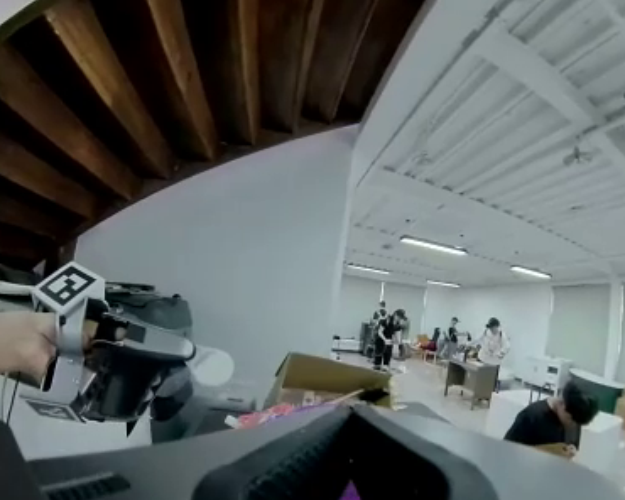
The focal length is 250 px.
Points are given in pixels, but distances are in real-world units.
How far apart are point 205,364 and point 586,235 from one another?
180.97 inches

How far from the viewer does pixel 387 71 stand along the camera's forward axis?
129.5 cm

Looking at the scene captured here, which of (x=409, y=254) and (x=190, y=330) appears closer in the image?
(x=190, y=330)

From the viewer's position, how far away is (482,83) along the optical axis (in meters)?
1.252

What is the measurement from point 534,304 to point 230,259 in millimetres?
5863

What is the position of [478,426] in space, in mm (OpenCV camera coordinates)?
(2255, 2434, 2547)

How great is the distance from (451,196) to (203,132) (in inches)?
100.45

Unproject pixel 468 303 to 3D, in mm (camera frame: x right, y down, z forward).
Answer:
(3498, 1152, 4963)

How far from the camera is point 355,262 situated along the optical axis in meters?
5.176

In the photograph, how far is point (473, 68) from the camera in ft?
3.868

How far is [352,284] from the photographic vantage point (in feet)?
17.582

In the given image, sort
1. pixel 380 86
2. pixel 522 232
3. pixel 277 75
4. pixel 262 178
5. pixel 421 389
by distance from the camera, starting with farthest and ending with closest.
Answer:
pixel 421 389 → pixel 522 232 → pixel 262 178 → pixel 380 86 → pixel 277 75

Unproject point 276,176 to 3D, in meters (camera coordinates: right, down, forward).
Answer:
(-0.245, -0.488, 1.696)

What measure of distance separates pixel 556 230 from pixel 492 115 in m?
2.609

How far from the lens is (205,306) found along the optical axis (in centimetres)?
152.7

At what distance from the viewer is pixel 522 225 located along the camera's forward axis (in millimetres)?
2768

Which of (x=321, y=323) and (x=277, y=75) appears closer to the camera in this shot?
(x=277, y=75)

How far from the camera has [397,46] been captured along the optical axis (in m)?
1.170

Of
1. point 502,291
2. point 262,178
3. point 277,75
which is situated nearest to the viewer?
point 277,75

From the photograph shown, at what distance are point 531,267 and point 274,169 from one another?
4.904 meters

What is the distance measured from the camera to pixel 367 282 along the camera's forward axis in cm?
540.9

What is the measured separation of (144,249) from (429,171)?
8.258 feet

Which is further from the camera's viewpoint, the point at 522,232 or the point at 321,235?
the point at 522,232
